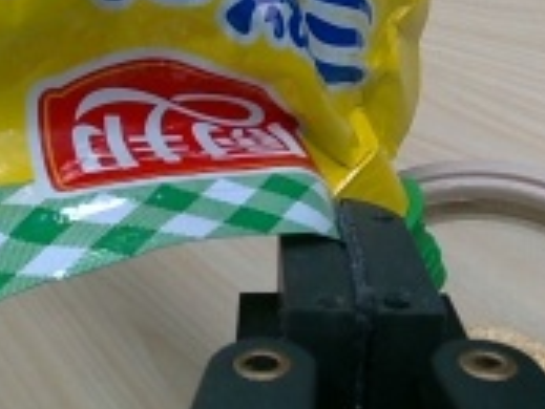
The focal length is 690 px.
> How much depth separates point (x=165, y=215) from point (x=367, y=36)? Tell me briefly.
Depth-wise, point (x=367, y=36) exceeds point (x=165, y=215) by 0.043 metres.
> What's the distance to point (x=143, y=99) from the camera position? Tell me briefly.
The distance between the lens and point (x=143, y=99) is 0.102 metres.
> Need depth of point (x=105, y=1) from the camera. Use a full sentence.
In this image, the depth of point (x=105, y=1) is roughly 0.115 metres.
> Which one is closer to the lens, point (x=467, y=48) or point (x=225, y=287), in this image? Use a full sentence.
Between point (x=225, y=287) and point (x=467, y=48), the nearer to the camera turns out to be point (x=225, y=287).
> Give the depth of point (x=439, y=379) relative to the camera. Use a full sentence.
The distance from the camera to point (x=439, y=379) comes out to 0.072 metres.
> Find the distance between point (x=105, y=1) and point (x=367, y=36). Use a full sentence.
Measured point to point, point (x=105, y=1) and point (x=367, y=36) are 0.051 metres apart.
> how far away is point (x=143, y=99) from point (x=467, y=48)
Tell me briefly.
distance from point (x=467, y=48) to point (x=143, y=99) is roughly 0.312 metres
